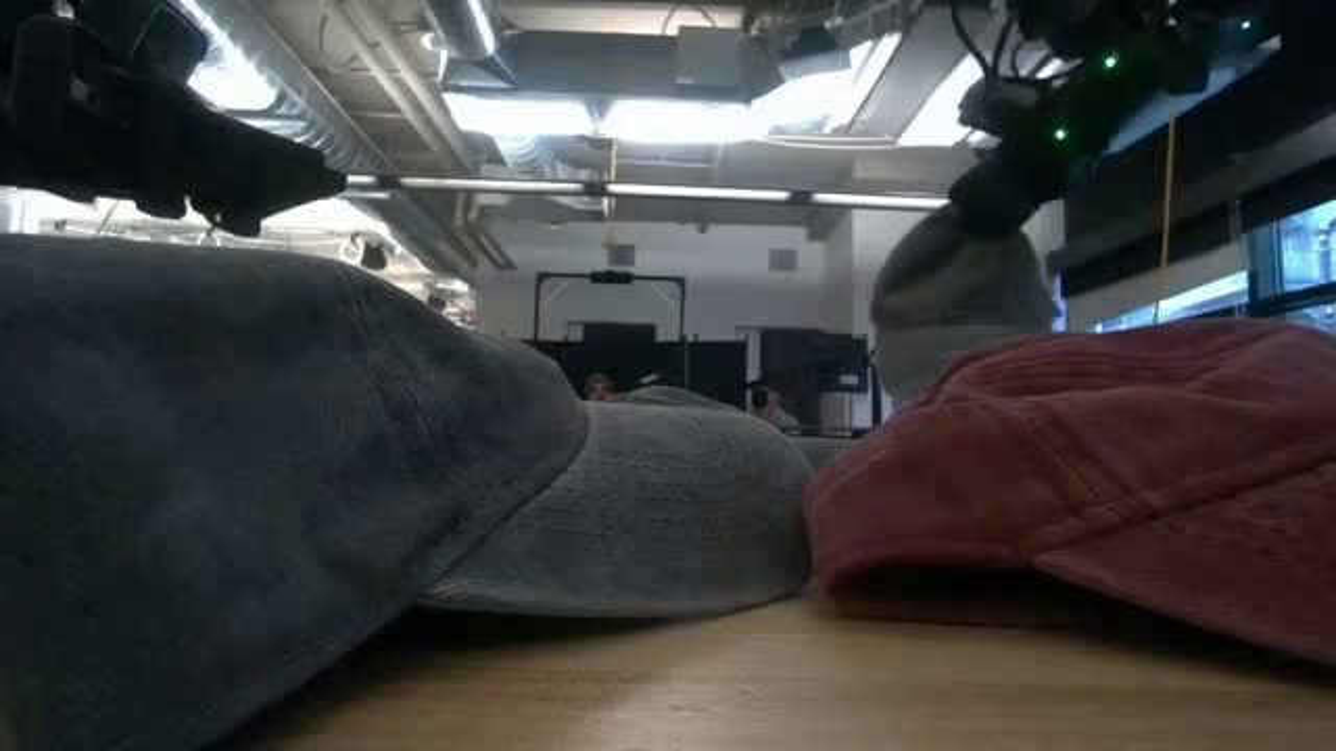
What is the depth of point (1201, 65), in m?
0.460
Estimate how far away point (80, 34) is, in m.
0.284
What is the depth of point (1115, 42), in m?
0.480
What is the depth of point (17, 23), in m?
0.354
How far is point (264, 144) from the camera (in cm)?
35.4
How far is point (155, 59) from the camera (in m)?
0.368
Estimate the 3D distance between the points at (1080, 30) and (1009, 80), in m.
0.075
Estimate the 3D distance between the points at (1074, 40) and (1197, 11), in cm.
7.5
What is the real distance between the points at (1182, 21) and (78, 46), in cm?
64.5
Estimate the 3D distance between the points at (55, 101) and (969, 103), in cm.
57.8
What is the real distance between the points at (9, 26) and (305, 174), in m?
0.164
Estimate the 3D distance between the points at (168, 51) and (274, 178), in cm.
10.3
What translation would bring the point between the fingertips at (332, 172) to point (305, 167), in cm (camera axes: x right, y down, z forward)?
-0.3, 0.4, -2.2
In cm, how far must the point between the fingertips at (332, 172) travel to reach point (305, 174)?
2.4
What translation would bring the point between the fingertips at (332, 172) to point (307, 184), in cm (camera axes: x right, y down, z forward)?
-2.2, 0.3, 1.4
